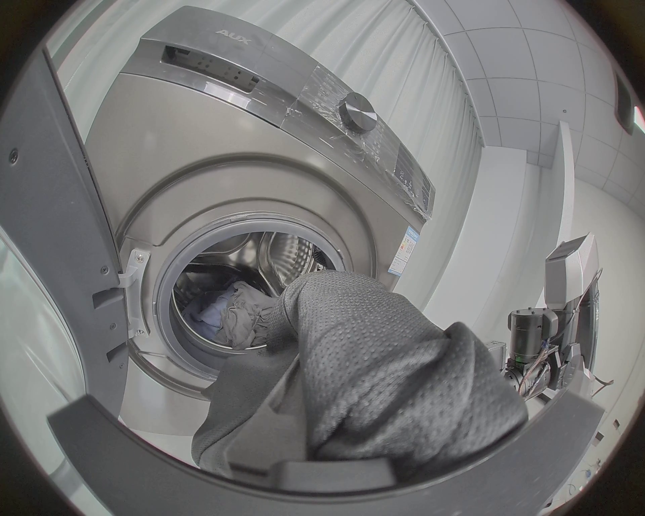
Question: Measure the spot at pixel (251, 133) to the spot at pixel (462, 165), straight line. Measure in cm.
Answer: 242.2

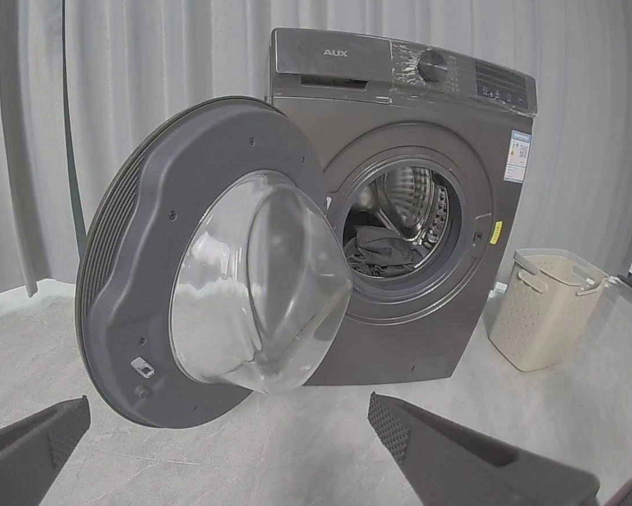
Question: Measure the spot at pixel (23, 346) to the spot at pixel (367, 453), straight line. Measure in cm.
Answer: 110.4

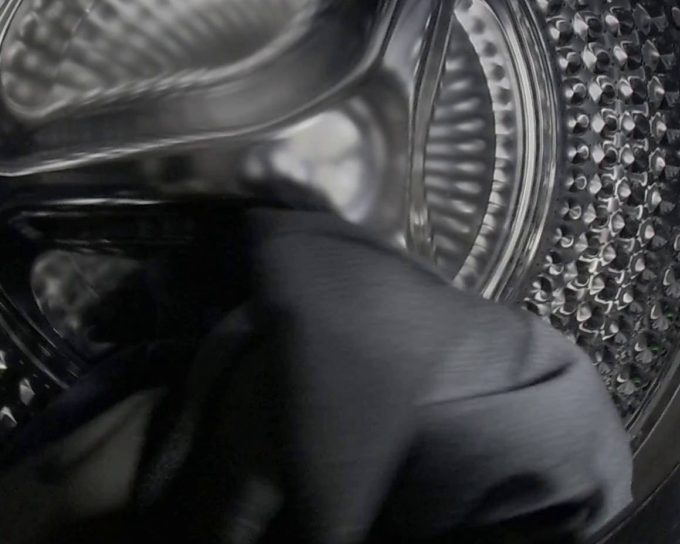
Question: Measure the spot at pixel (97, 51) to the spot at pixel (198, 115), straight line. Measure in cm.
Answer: 7.8

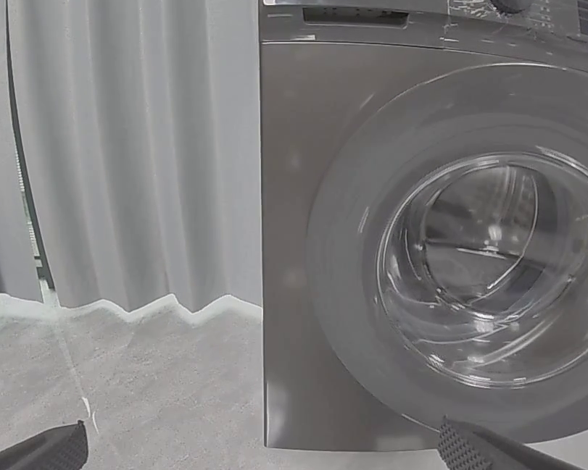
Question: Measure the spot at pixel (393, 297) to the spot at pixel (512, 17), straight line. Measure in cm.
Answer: 39.3

